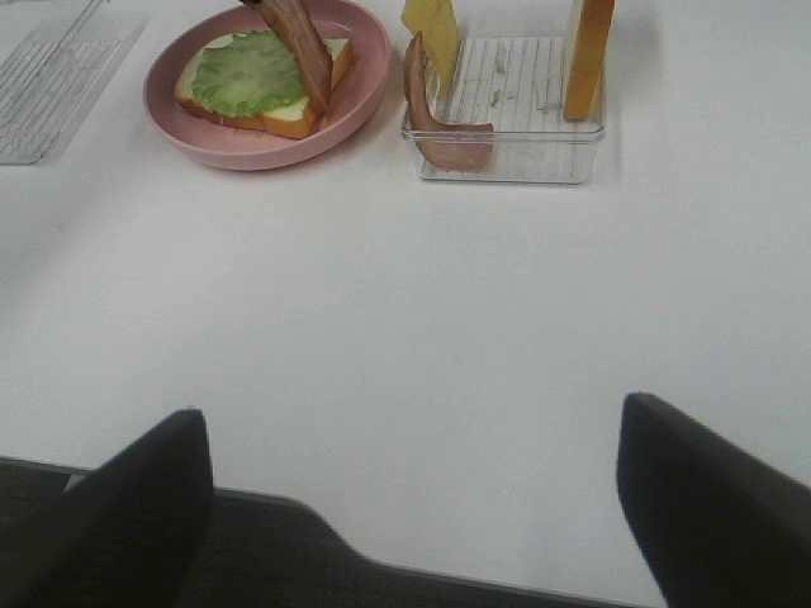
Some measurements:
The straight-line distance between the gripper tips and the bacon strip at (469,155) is 33.6 cm.
